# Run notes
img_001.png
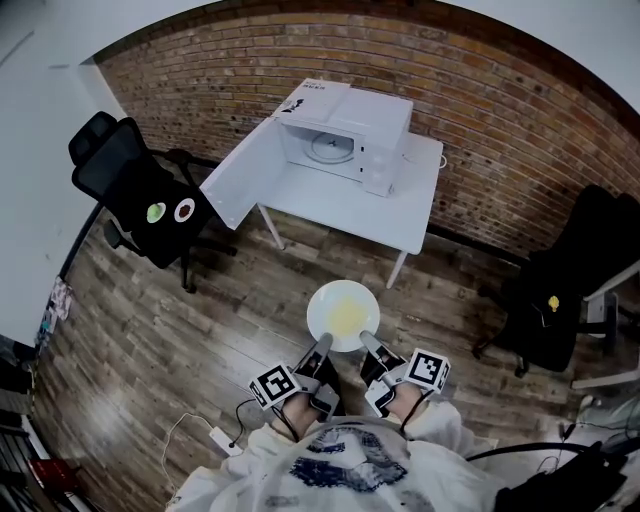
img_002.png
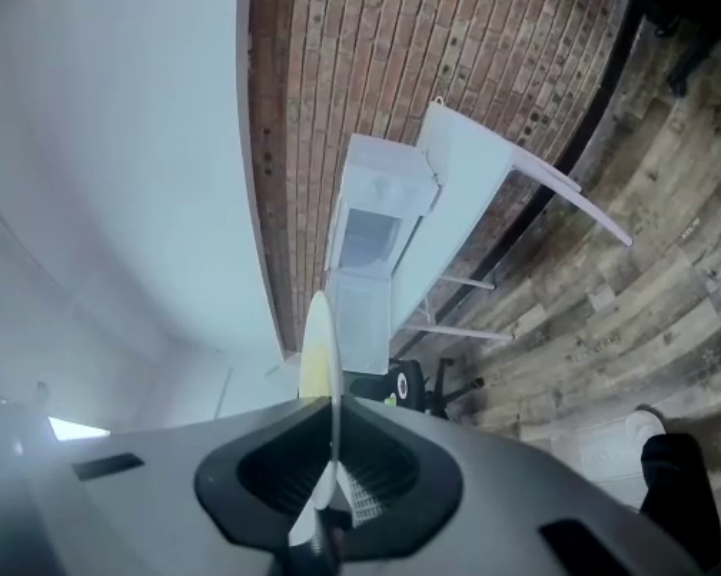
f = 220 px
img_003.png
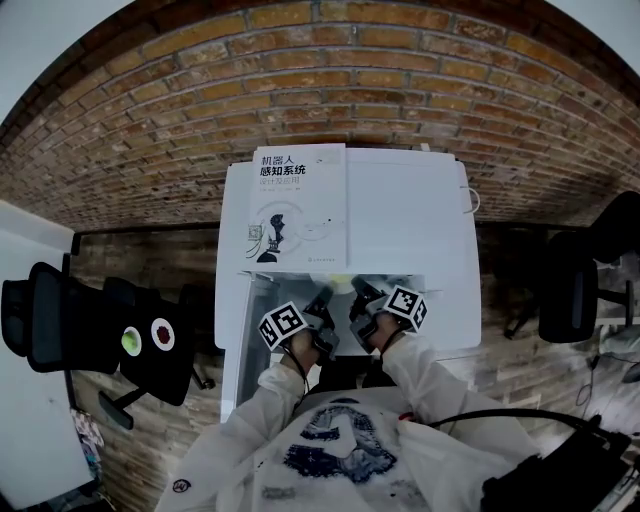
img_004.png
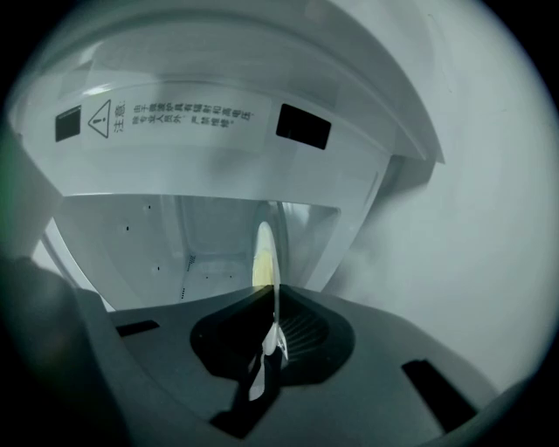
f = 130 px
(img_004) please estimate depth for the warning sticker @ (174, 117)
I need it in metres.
0.03 meters
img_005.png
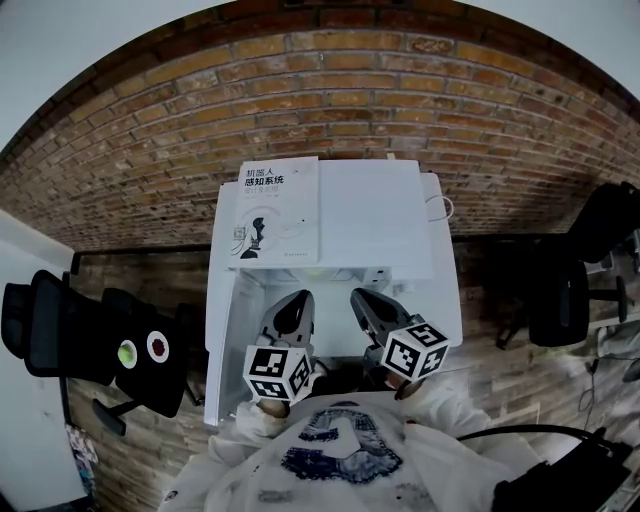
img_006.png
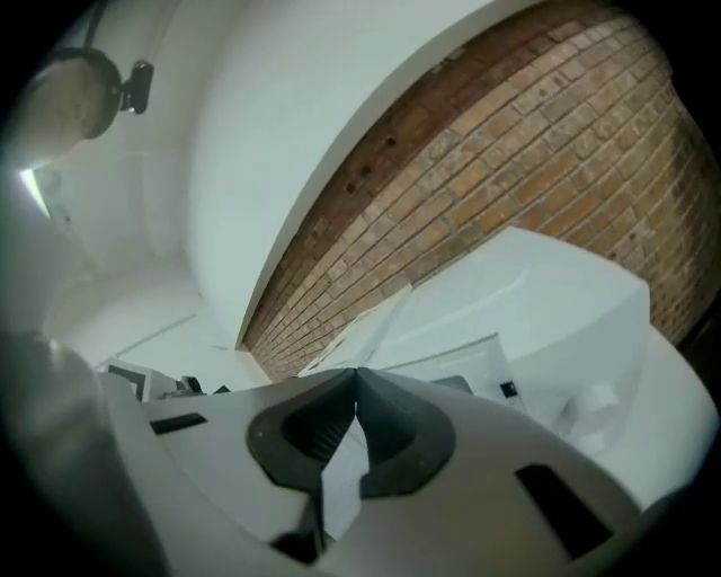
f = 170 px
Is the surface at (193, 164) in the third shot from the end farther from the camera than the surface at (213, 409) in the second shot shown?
no
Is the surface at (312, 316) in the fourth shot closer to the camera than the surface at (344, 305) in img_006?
yes
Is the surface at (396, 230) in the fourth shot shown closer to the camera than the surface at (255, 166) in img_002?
yes
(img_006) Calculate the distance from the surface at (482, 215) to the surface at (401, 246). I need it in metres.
0.25 meters
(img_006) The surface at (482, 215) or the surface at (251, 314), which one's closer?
the surface at (482, 215)
